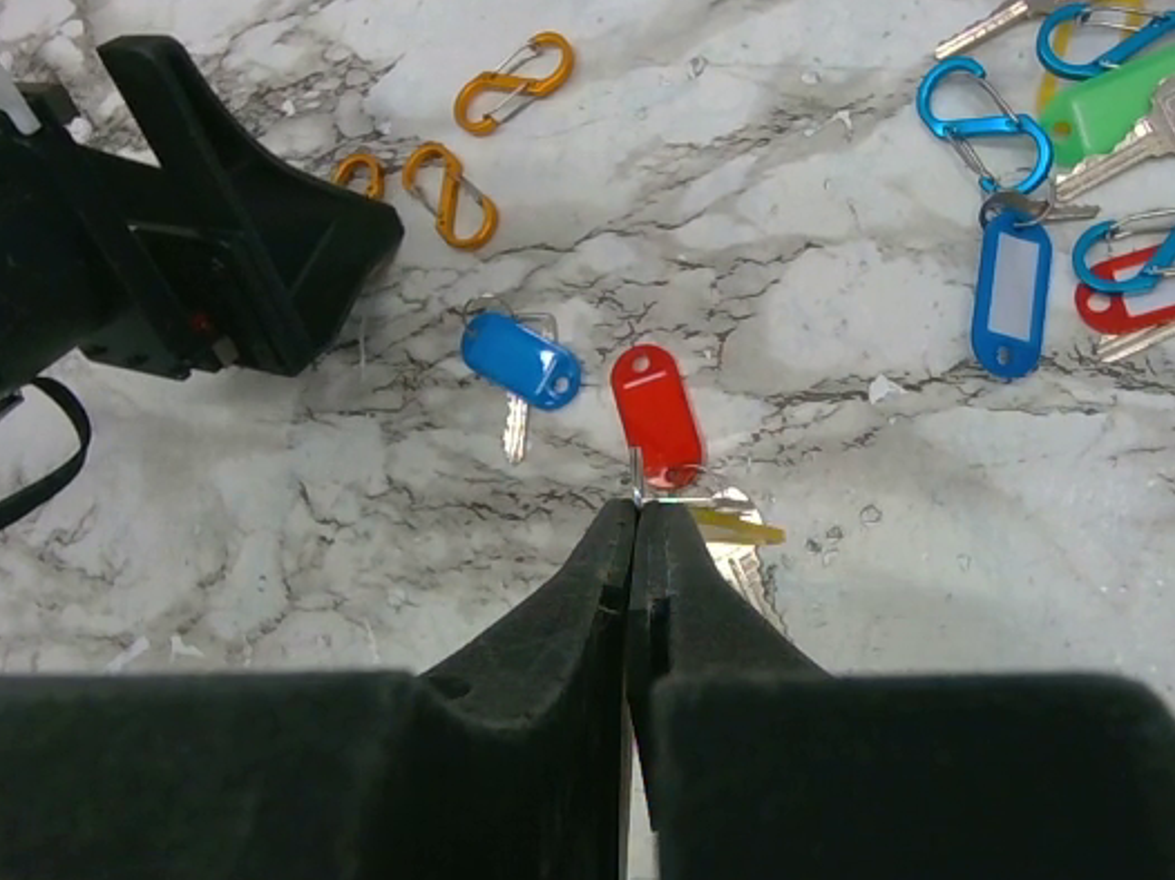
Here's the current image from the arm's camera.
Toward which side of the frame must the red-tagged key @ 646,380 be moved to get to the blue-tagged key @ 1008,320? Say left or right.
Answer: right
Moving the green-tagged key @ 1088,119 toward the red-tagged key @ 646,380: is that a move to the left or to the right in this view?
Answer: left
which way does the blue-tagged key @ 1008,320 move in the image to get to the green-tagged key @ 1088,119, up or down?
Answer: up
To get to the red-tagged key @ 646,380, what vertical direction in the photo does the green-tagged key @ 1088,119 need to move in?
Answer: down
Is the red-tagged key @ 646,380 narrower than 10 mm or not? Answer yes or no.
Answer: No.
